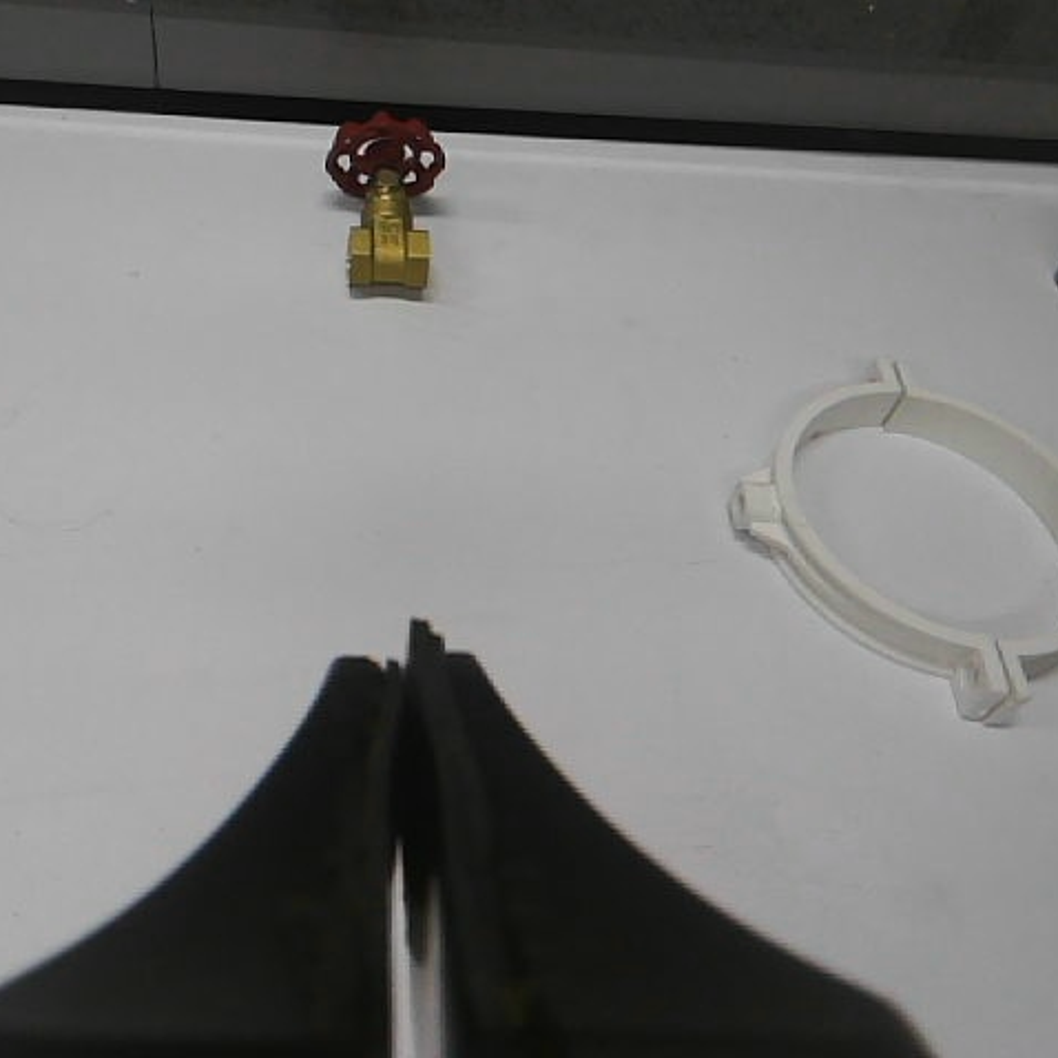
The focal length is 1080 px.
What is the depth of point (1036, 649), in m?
0.367
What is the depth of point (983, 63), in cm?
52.8
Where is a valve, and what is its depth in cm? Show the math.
Location: (386, 160)
Opposite edges: (376, 284), (388, 114)
Size in the image = sqrt((388 - 376)**2 + (284 - 114)**2) = 170 px
Real size ~ 7.5 cm
Depth = focal length * real size / size in the image = 1080 * 7.5 / 170 = 47.6 cm
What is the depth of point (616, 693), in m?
0.357
